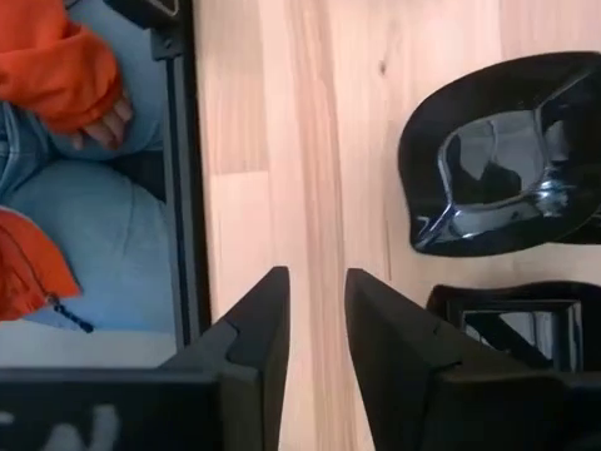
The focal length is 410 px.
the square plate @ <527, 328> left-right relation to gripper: Right
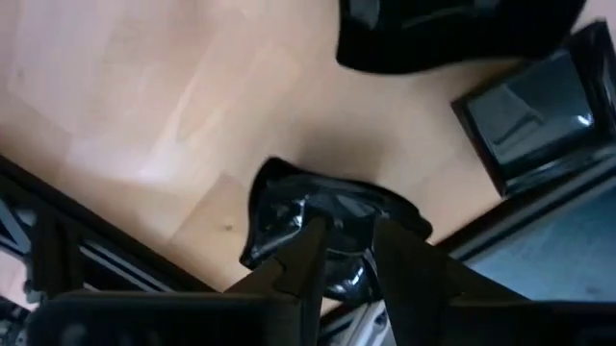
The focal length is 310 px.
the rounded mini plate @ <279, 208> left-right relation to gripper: Left
